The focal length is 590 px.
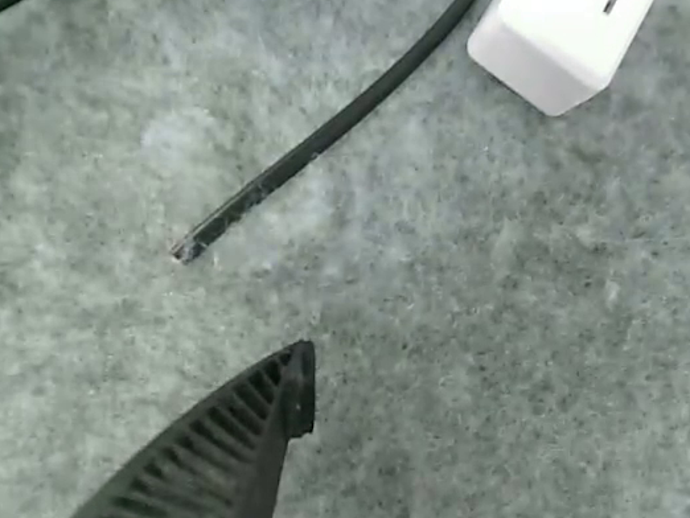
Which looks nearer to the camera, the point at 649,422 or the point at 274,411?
the point at 274,411

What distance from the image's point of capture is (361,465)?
0.135m

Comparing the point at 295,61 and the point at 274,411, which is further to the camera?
the point at 295,61

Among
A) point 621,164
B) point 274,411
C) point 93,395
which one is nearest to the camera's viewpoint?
point 274,411

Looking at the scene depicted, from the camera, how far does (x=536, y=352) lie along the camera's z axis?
143 mm

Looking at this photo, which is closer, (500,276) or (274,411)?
(274,411)

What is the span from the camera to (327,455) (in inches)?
5.27

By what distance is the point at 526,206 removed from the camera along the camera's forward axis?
0.146 metres

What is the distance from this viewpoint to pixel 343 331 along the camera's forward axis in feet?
0.449

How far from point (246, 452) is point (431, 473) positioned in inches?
2.25

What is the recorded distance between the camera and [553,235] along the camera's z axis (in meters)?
0.146

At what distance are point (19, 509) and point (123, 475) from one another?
0.180 feet

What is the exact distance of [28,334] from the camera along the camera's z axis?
0.128 m

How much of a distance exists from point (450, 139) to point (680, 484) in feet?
0.337

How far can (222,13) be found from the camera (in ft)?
0.458

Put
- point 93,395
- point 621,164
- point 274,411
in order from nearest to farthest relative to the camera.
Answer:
point 274,411 → point 93,395 → point 621,164

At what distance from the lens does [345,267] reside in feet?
0.454

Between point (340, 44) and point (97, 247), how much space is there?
7.3 cm

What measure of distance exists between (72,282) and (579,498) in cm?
12.7

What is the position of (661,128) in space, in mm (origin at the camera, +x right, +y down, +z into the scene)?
(82, -34, 153)

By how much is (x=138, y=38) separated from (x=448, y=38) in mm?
73

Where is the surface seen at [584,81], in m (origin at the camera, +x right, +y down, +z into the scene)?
(0.052, -0.039, 0.129)

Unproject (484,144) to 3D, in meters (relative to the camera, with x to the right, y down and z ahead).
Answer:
(0.034, -0.028, 0.146)
